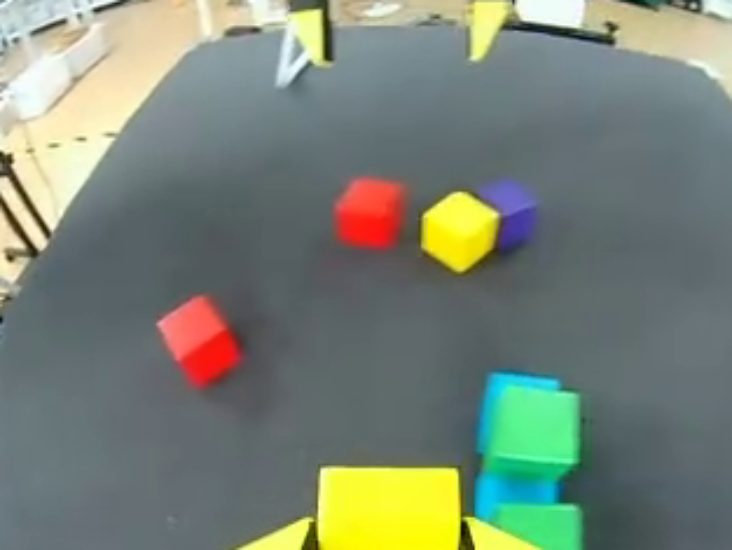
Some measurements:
In terms of width, is the yellow cube @ 461,228 smaller than 10 centimetres?
Answer:
Yes
If the green cube @ 543,525 is the reference, is the yellow cube @ 461,228 farther from the camera or closer?
Answer:
Farther
To be centred horizontally in the shot, must the purple cube @ 508,197 move to the right or to the left?
Answer:
Left
In terms of the image's left and right, which way does the green cube @ 543,525 go to reach the red cube @ 195,333?
Answer:
Left
Could you check if the yellow cube @ 461,228 is to the left or right of the red cube @ 195,333 in this image?
Answer:
Right
I need the image direction: is the green cube @ 543,525 up or down from the purple cube @ 508,197 in this shot?
Answer:
Down
Is the green cube @ 543,525 supposed to come closer to the camera or go farther from the camera to get to the purple cube @ 508,197?
Answer:
Farther
Vertically in the frame, which direction is the red cube @ 195,333 from the purple cube @ 508,197: down or up?
Answer:
Down
